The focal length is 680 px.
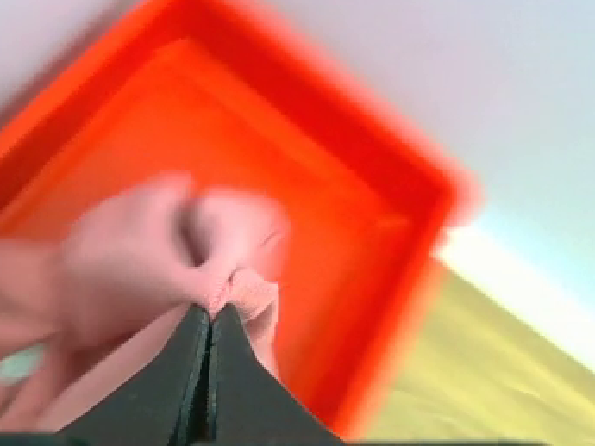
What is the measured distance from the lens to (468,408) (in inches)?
22.34

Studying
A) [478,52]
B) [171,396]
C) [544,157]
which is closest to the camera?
[171,396]

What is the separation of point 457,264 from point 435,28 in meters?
0.22

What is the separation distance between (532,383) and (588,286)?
0.330 ft

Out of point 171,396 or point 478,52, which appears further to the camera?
point 478,52

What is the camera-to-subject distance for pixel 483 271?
63.1cm

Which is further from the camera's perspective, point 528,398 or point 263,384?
point 528,398

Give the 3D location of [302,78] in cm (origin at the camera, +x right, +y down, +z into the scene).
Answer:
(0.3, -11.4, 53.8)

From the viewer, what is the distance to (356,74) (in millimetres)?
561

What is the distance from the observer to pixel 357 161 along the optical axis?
572 millimetres

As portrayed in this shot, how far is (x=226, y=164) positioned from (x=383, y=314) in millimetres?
174

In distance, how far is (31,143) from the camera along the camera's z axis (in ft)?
1.39

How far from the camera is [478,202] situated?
0.61 metres

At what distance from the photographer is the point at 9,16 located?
14.67 inches

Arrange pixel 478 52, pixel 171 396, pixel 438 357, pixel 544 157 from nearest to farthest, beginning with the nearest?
1. pixel 171 396
2. pixel 478 52
3. pixel 544 157
4. pixel 438 357

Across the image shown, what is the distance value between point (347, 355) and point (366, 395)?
0.176 feet

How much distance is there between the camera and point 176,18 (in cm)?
53.7

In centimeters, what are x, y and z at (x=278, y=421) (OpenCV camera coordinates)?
(-0.2, 2.4, 8.3)

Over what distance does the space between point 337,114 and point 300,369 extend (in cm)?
20.3

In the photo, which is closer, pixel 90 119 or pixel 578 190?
pixel 90 119

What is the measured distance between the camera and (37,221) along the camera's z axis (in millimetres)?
464

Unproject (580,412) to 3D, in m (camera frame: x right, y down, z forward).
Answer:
(0.251, 0.169, 0.618)

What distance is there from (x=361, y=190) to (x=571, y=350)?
9.85 inches
